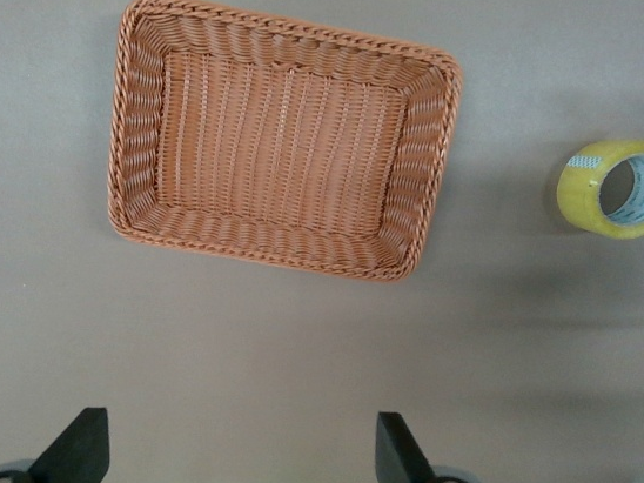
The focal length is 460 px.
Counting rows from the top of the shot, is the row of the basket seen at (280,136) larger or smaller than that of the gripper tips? smaller
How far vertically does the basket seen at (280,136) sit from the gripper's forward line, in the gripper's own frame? up: 0.177 m
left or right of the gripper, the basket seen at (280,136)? right
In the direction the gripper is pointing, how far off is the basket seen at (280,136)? 0.379 m
